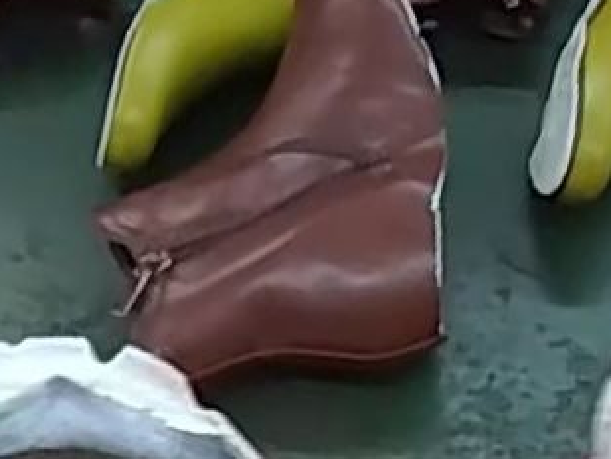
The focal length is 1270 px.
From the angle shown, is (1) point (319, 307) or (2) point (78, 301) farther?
(2) point (78, 301)

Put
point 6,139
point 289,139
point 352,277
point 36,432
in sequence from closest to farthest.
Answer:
1. point 36,432
2. point 352,277
3. point 289,139
4. point 6,139

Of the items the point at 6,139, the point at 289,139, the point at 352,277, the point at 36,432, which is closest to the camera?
the point at 36,432

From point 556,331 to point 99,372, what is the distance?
377mm

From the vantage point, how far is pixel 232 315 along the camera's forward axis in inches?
22.45

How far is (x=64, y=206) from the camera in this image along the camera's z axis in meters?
0.68

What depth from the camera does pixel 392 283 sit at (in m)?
0.56

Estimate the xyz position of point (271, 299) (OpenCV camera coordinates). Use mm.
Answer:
(-15, 31, 569)

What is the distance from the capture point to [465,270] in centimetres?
64.1

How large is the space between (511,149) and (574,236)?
0.232ft

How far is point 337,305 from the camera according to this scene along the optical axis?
568 millimetres

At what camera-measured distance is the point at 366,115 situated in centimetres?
62.0

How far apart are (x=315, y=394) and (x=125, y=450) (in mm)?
326

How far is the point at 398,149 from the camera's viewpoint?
1.991 ft

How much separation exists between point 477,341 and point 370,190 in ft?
0.30

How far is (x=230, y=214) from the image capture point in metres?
0.61

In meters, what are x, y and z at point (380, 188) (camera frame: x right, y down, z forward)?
(0.034, -0.019, 0.582)

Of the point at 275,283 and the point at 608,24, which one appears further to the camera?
the point at 608,24

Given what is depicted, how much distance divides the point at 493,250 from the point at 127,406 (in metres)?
0.40

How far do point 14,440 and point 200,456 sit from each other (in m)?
0.04

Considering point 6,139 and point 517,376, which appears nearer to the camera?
point 517,376

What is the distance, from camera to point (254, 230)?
59.1 cm

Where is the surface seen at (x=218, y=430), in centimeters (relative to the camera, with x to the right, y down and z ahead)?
(-1.7, 4.0, 25.8)
